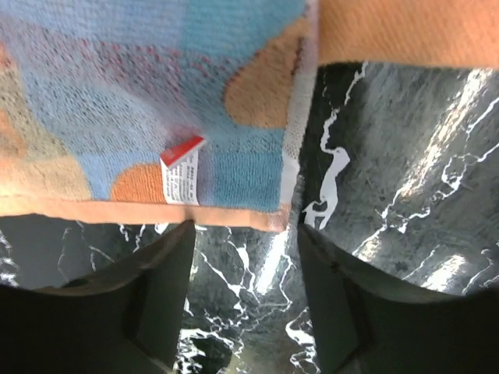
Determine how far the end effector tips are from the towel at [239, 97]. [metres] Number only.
0.077
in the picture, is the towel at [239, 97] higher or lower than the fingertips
higher
